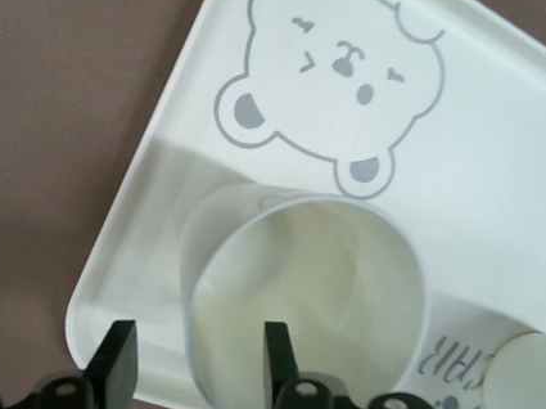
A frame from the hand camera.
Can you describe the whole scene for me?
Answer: A white tray with a grey cartoon bear face printed on it lies on a brown surface. A white cup stands on the tray, and another pale round-topped item with grey printing is partly visible at the lower right. Black gripper parts reach in from the bottom edge.
dist the cup @ 310,308 to point 428,169? Roughly is fine.
Answer: Approx. 89 millimetres.
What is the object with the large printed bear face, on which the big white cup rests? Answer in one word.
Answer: Tray
Can you tell if point 460,301 is closer to the camera than point 126,154? Reply YES or NO.
Answer: NO.
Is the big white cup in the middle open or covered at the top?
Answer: It is open at the top, with no lid on it.
